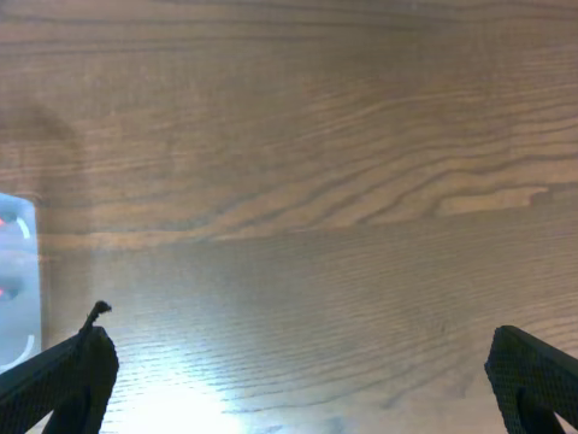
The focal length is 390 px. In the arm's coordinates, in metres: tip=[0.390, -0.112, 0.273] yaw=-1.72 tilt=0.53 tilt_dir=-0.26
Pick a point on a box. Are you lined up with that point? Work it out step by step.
Box: at (1, 240)
Spot straight below the gripper: (279, 279)
Error right in the image ≈ -0.259 m
Error up in the image ≈ 0.034 m
Image right, in the arm's axes = (cos(yaw), sin(yaw)) = (cos(-1.72), sin(-1.72)) = (-0.149, -0.989)
Image up, in the arm's axes = (-sin(yaw), cos(yaw)) = (0.989, -0.149)
Move = error right · image right + error up · image up = -0.259 · (-0.149, -0.989) + 0.034 · (0.989, -0.149) = (0.072, 0.251) m
New position = tip + move = (0.390, -0.112) + (0.072, 0.251) = (0.462, 0.139) m
Length of the move = √(0.072² + 0.251²) = 0.261 m
Lined up (within 0.02 m)? 0.261 ≥ 0.02, so no
